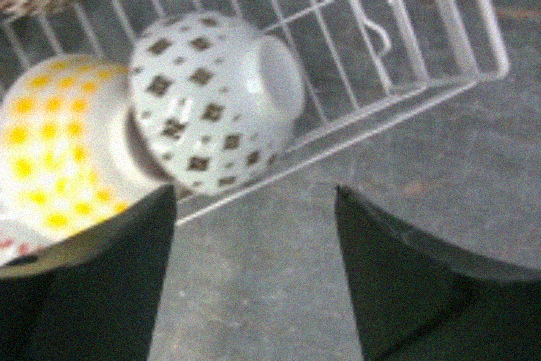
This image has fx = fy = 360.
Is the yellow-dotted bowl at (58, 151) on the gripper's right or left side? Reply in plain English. Left, judging by the image.
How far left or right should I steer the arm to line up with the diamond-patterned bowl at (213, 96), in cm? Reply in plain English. 2.0 cm left or so.
